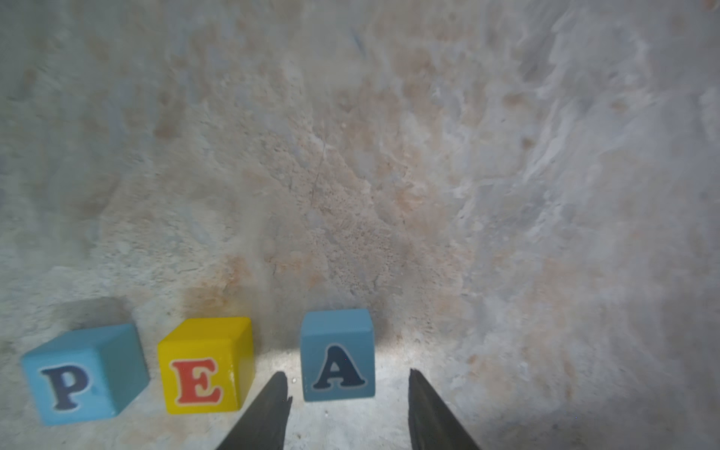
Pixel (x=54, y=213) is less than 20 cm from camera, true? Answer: yes
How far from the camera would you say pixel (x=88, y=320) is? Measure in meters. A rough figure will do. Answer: It's about 0.11 m away.
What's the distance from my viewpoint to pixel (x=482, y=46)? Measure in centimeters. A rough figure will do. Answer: I'd estimate 9 cm.
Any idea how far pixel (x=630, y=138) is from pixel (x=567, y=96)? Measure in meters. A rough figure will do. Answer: Close to 0.03 m.
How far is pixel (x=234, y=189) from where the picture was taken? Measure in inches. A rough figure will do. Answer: About 4 in from the camera.
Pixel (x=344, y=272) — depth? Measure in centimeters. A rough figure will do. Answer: Close to 11 cm.
